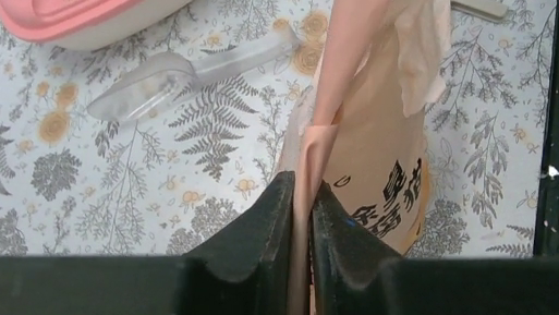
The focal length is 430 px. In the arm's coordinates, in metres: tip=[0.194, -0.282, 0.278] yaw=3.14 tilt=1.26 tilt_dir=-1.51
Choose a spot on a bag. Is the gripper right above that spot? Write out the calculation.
Bag: pixel (375, 171)
Where the gripper would land: (358, 258)
Offset right in the image ≈ 0.025 m
Offset up in the image ≈ 0.016 m
Image right, in the arm's axes = (cos(yaw), sin(yaw)) = (cos(3.14), sin(3.14)) = (-1.000, 0.002)
Image up, in the arm's axes = (-sin(yaw), cos(yaw)) = (-0.002, -1.000)
Move = offset right × image right + offset up × image up = 0.025 × (-1.000, 0.002) + 0.016 × (-0.002, -1.000) = (-0.025, -0.016) m
Target = tip + move = (0.194, -0.282) + (-0.025, -0.016) = (0.169, -0.298) m
Distance to move = √((-0.025)² + (-0.016)²) = 0.030 m
Lined up (within 0.02 m)? 0.030 ≥ 0.02, so no
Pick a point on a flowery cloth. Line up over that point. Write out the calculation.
Flowery cloth: pixel (63, 182)
Where the gripper would land: (358, 258)
Offset right in the image ≈ -0.323 m
Offset up in the image ≈ 0.084 m
Image right, in the arm's axes = (cos(yaw), sin(yaw)) = (cos(3.14), sin(3.14)) = (-1.000, 0.002)
Image up, in the arm's axes = (-sin(yaw), cos(yaw)) = (-0.002, -1.000)
Move = offset right × image right + offset up × image up = -0.323 × (-1.000, 0.002) + 0.084 × (-0.002, -1.000) = (0.323, -0.085) m
Target = tip + move = (0.194, -0.282) + (0.323, -0.085) = (0.517, -0.367) m
Distance to move = √(0.323² + (-0.085)²) = 0.334 m
Lined up already (within 0.02 m)? 0.334 ≥ 0.02, so no
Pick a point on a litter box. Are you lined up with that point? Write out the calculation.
Litter box: pixel (107, 0)
Where the gripper would land: (358, 258)
Offset right in the image ≈ -0.238 m
Offset up in the image ≈ 0.248 m
Image right, in the arm's axes = (cos(yaw), sin(yaw)) = (cos(3.14), sin(3.14)) = (-1.000, 0.002)
Image up, in the arm's axes = (-sin(yaw), cos(yaw)) = (-0.002, -1.000)
Move = offset right × image right + offset up × image up = -0.238 × (-1.000, 0.002) + 0.248 × (-0.002, -1.000) = (0.238, -0.248) m
Target = tip + move = (0.194, -0.282) + (0.238, -0.248) = (0.432, -0.530) m
Distance to move = √(0.238² + (-0.248)²) = 0.344 m
Lined up (within 0.02 m)? 0.344 ≥ 0.02, so no
